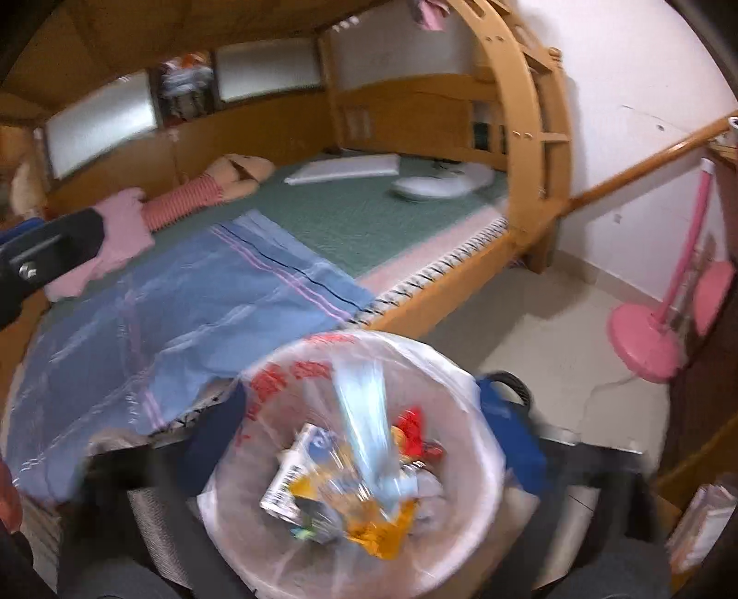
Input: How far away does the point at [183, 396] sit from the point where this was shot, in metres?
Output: around 0.316 m
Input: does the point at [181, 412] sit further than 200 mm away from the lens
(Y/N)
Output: Y
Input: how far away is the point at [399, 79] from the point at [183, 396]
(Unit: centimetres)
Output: around 153.1 cm
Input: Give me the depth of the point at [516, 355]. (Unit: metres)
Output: around 0.752 m
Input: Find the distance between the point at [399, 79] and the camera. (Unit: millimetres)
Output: around 1114 mm
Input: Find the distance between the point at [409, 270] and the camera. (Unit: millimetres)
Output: around 527 mm
